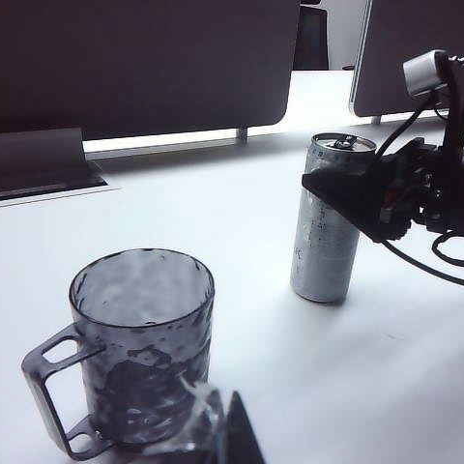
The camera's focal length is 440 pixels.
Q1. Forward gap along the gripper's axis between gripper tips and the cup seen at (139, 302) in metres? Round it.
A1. 0.16

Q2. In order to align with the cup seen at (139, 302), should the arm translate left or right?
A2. left

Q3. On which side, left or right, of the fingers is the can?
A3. right

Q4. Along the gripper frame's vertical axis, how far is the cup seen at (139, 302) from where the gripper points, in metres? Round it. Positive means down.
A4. 0.10

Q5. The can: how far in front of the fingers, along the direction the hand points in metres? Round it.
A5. 0.26

